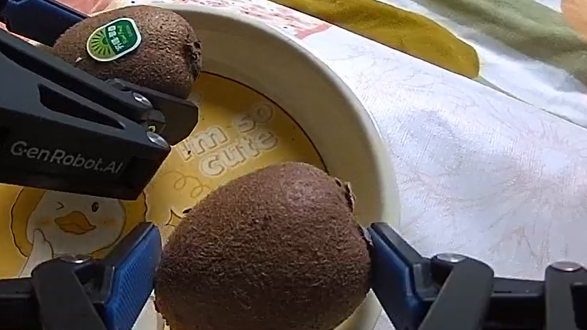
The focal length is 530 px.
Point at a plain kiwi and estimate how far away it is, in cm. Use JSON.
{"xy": [265, 265], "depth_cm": 11.4}
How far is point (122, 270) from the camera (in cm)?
10.2
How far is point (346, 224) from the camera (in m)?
0.124
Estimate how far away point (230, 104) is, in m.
0.240
